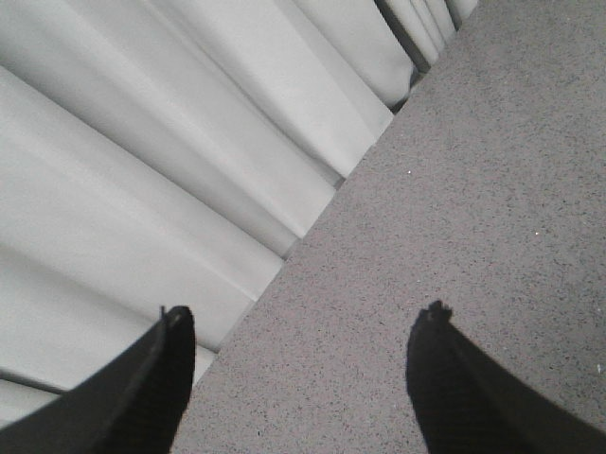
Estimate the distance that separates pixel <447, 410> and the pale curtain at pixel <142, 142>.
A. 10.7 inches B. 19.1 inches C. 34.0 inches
B
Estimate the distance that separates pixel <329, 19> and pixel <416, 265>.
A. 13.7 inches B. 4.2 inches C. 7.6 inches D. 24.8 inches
A
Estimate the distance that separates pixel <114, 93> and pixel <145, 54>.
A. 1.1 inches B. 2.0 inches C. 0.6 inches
B
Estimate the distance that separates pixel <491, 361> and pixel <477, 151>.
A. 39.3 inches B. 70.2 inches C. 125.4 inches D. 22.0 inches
D
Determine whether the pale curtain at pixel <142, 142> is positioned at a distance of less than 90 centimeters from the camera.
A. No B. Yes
B
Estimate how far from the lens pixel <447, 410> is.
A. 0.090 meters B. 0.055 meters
A
